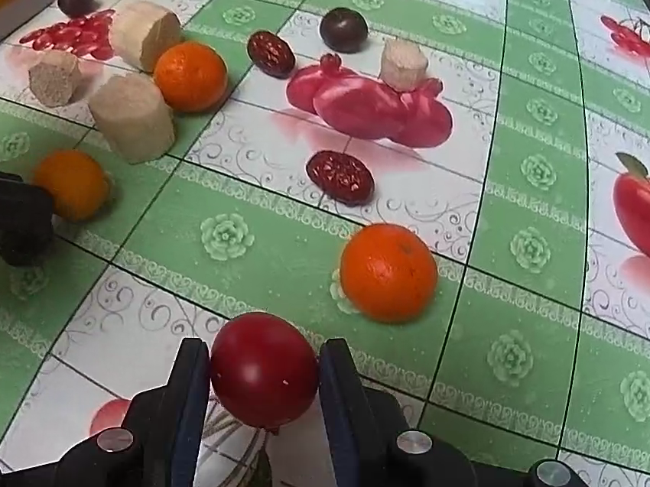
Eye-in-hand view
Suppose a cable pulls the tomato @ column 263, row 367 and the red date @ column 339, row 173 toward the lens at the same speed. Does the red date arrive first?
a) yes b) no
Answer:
b
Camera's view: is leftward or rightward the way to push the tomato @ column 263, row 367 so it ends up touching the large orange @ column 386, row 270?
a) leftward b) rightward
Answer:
b
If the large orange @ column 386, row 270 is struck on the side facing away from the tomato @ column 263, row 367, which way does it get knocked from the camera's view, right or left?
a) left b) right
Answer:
a
